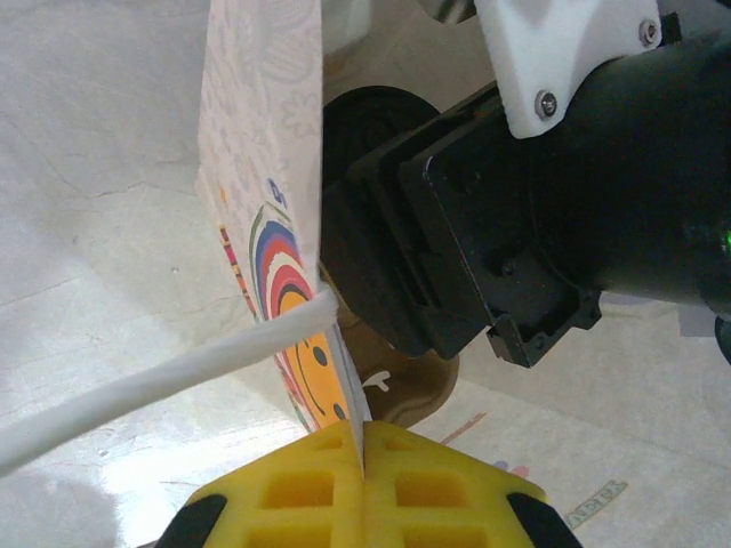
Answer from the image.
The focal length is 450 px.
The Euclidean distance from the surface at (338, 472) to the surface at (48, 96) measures 308 millimeters.
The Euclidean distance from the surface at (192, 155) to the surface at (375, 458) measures 281 millimeters.
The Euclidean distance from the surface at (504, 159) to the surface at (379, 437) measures 64 millimeters.
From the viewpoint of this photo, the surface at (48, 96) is 271 millimeters away.
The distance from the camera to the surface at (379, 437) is 81 millimeters.
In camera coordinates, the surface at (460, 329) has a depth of 132 millimeters.
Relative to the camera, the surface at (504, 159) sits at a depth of 99 millimeters.
